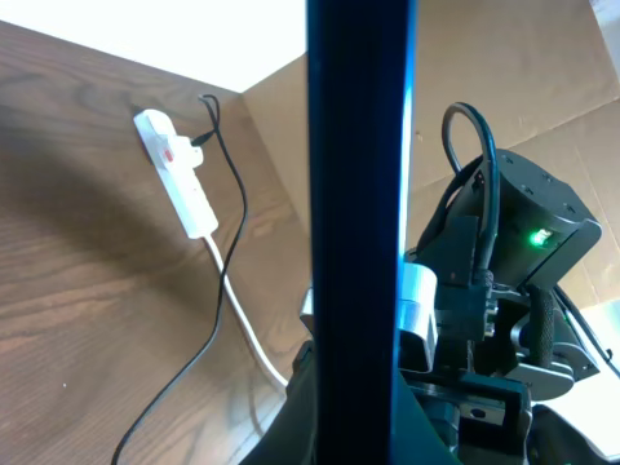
In this photo, of pixel 581,367 and pixel 492,384, the one closer to the camera is pixel 492,384.
Relative to the camera, pixel 221,249 sits at a depth of 725 mm.
From the viewpoint of this photo, pixel 167,57 is 777 mm away.
Of pixel 286,107 and pixel 216,260, the one farther from the camera is pixel 286,107.
